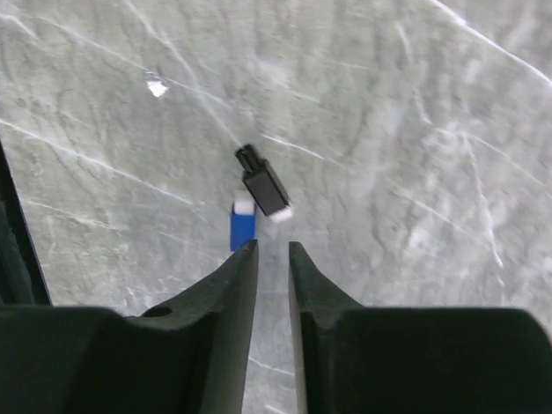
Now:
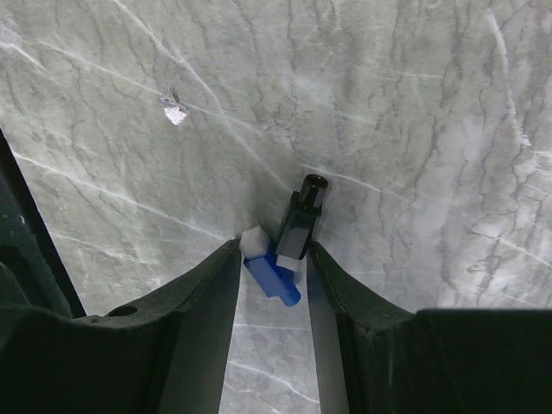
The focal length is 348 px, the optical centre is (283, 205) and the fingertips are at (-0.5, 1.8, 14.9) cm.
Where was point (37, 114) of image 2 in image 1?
[25, 82]
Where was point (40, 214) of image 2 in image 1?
[13, 180]
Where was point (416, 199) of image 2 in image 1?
[352, 166]
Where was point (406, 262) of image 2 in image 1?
[345, 222]
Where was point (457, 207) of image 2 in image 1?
[382, 173]
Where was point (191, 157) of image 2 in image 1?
[168, 126]
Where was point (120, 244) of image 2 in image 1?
[92, 210]
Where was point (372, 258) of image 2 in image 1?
[318, 219]
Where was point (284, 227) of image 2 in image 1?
[252, 192]
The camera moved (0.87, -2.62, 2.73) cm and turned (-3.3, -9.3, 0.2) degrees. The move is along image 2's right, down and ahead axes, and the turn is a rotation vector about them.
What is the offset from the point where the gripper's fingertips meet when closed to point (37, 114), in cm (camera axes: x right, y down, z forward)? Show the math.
Same point in image 1: (25, 82)
Lens distortion: small
Without the rotation = (25, 82) rotated by (3.3, 9.3, -0.2) degrees = (99, 73)
Shift in x = 99 − 37 = 62 px
Pixels from centre = 99 − 283 = -184 px
Depth = (focal length × move right − pixels from centre × move ahead) ÷ shift = (348 × 0.87 − (-184) × 2.73) ÷ 62 = (302.76 − (-502.32)) ÷ 62 = 805.08 ÷ 62 = 13.0 cm
Right of the camera ≈ -9.4 cm
Down from the camera ≈ -3.4 cm
Offset = (right, down, depth) − fingertips = (-9.4, -3.4, 13.0) − (-0.5, 1.8, 14.9) = (-8.9, -5.2, -1.9) cm
Is that point where the fingertips would close? no
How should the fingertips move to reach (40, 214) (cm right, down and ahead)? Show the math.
Same point in image 1: (13, 180)
Lens distortion: small
Without the rotation = (13, 180) rotated by (3.3, 9.3, -0.2) degrees = (93, 164)
Shift in x = 93 − 40 = 53 px
Pixels from centre = 93 − 283 = -190 px
Depth = (focal length × move right − pixels from centre × move ahead) ÷ shift = (348 × 0.87 − (-190) × 2.73) ÷ 53 = (302.76 − (-518.7)) ÷ 53 = 821.46 ÷ 53 = 15.5 cm
Right of the camera ≈ -11.0 cm
Down from the camera ≈ 0.4 cm
Offset = (right, down, depth) − fingertips = (-11.0, 0.4, 15.5) − (-0.5, 1.8, 14.9) = (-10.5, -1.4, 0.6) cm
Is that point where the fingertips would close? no
